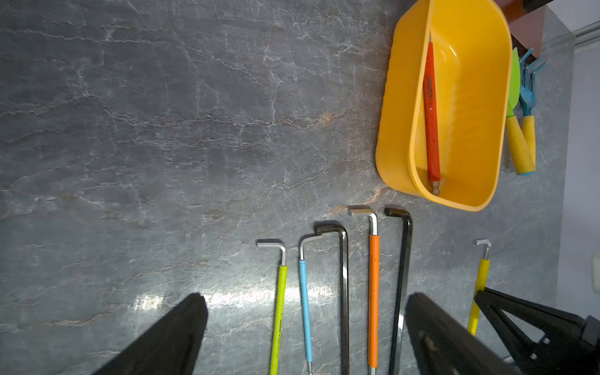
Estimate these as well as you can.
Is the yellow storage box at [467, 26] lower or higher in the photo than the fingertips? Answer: higher
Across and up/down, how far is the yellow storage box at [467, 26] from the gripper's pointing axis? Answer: right by 224 mm, up by 139 mm
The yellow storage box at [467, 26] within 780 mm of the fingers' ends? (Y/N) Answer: Y
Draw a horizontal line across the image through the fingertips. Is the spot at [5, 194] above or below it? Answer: above
